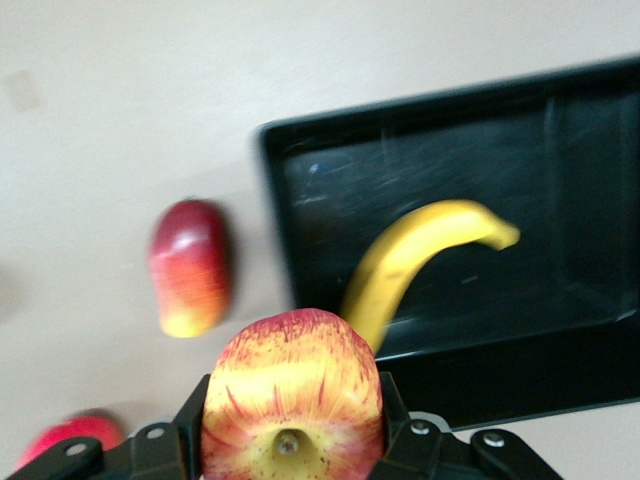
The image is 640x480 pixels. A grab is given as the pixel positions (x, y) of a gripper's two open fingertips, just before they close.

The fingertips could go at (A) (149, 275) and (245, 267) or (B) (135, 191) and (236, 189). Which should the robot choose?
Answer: A

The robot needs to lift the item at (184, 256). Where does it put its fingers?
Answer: [[150, 268], [241, 264]]

